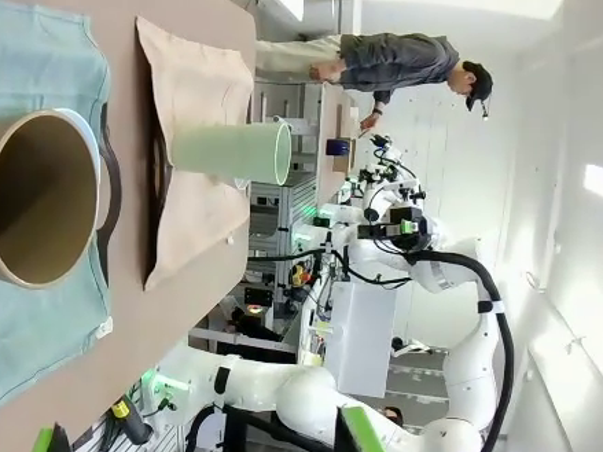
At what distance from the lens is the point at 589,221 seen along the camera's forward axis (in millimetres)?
2988

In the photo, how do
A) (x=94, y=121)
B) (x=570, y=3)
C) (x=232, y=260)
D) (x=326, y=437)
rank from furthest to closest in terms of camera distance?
(x=570, y=3), (x=232, y=260), (x=326, y=437), (x=94, y=121)

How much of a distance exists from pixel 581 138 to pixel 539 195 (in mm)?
935

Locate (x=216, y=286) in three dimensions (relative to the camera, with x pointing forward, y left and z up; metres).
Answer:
(0.970, 0.167, -0.119)

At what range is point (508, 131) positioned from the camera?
4633 mm

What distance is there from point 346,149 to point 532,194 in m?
2.516

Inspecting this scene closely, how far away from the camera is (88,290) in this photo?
0.499 metres

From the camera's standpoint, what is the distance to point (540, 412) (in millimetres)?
3287

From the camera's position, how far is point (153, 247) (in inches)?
27.07

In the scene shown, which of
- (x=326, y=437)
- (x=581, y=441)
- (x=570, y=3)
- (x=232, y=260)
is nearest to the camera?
(x=326, y=437)

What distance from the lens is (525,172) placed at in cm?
443.3

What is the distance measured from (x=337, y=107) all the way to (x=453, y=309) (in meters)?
2.631

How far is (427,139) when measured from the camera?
492.8 cm

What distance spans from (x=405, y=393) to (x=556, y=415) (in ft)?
6.654

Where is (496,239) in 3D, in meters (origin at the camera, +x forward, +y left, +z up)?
(4.781, -1.970, -0.114)

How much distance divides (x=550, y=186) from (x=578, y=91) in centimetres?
86.6

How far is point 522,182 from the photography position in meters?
4.487

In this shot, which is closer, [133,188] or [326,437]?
[133,188]

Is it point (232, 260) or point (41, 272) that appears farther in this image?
point (232, 260)

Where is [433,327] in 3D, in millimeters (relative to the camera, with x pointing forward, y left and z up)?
(4580, -1270, -945)

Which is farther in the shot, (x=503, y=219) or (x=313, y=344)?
(x=503, y=219)

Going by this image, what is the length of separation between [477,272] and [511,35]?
346.8 centimetres

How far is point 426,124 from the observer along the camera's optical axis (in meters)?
4.920
